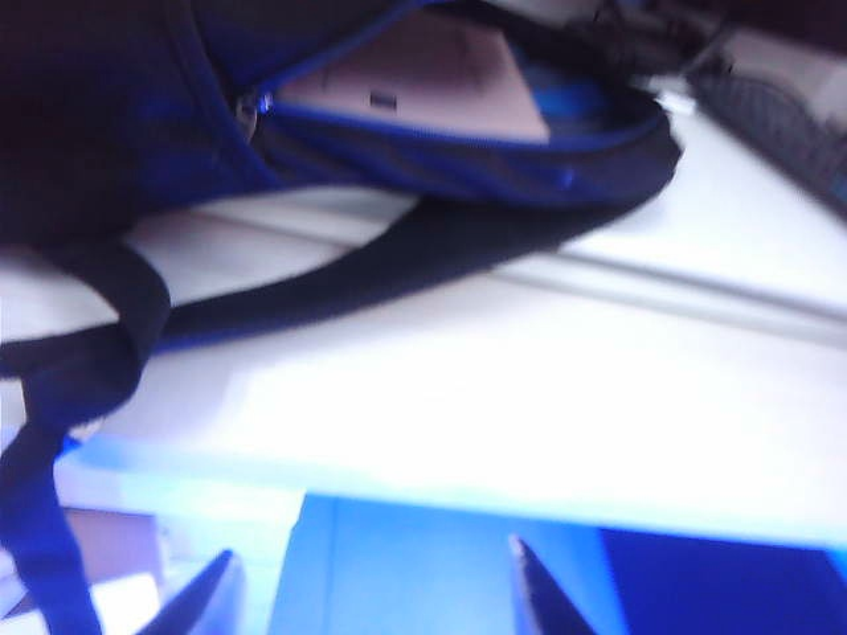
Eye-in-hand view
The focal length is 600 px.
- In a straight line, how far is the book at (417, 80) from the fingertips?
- around 33.0 cm
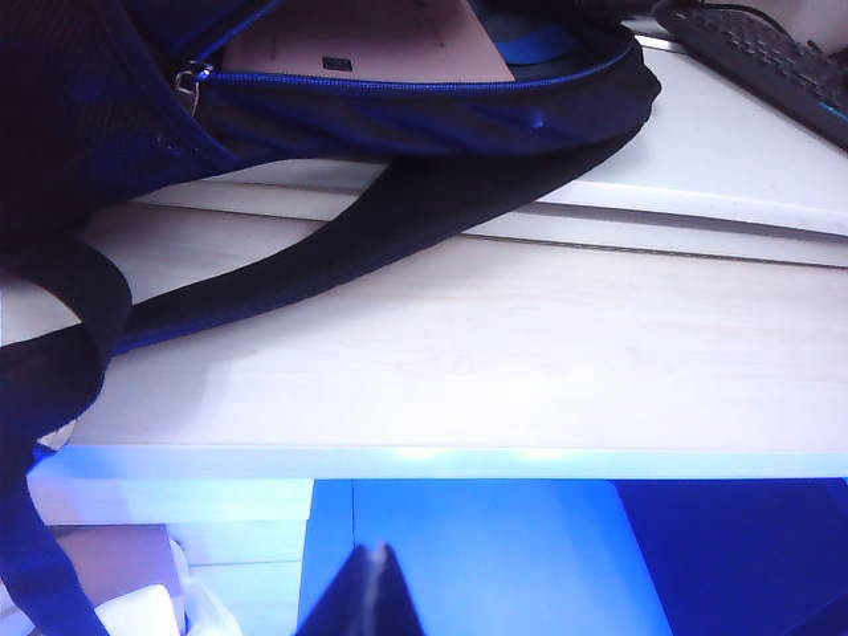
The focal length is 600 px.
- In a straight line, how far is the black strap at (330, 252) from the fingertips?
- around 22.8 cm
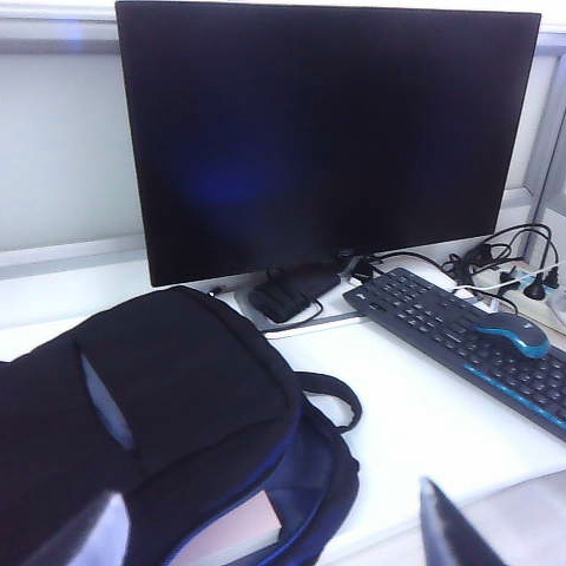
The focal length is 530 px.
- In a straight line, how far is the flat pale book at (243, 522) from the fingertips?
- around 38.8 cm
